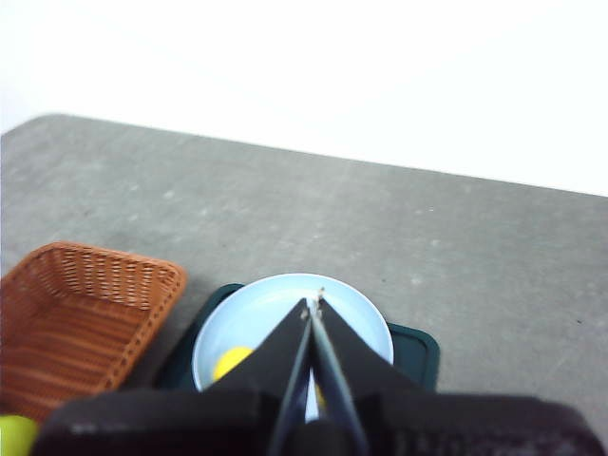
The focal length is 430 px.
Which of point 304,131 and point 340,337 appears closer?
point 340,337

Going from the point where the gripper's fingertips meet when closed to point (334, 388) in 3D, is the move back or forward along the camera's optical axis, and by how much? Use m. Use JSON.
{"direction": "back", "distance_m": 0.044}

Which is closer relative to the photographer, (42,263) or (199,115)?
(42,263)

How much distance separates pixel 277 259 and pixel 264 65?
1.151 ft

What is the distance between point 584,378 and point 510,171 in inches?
14.42

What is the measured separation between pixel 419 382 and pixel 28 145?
31.74 inches

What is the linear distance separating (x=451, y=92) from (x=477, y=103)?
41 mm

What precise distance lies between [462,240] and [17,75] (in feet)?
3.08

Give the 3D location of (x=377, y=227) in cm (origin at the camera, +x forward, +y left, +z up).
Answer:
(62.2, -9.6, -0.1)

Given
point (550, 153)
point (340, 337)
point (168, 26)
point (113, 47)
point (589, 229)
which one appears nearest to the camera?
point (340, 337)

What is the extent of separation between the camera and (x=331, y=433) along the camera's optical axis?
0.08 meters

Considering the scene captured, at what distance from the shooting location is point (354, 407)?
7.3 centimetres

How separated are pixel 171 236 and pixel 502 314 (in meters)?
0.44

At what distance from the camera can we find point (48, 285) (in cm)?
49.4

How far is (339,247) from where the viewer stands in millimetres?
589

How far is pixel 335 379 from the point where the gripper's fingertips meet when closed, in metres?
0.05

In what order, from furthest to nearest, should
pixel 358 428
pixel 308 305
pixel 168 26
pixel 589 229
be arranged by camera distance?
pixel 168 26, pixel 589 229, pixel 308 305, pixel 358 428

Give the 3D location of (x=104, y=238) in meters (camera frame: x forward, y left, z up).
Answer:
(0.603, 0.291, -0.017)

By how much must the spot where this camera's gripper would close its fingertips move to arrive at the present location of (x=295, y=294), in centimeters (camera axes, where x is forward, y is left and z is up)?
(36.4, 1.8, -5.3)

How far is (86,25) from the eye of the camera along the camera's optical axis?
77.5 cm

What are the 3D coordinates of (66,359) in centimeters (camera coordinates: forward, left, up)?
(44.5, 25.4, -13.8)

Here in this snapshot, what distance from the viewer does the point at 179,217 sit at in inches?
25.27

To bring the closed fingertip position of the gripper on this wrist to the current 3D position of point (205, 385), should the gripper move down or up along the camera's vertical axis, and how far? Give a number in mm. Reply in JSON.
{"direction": "down", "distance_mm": 122}

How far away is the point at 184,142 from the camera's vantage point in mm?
817

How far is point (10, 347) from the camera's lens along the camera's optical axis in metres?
0.45

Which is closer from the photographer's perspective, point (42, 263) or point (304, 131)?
point (42, 263)

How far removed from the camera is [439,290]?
527mm
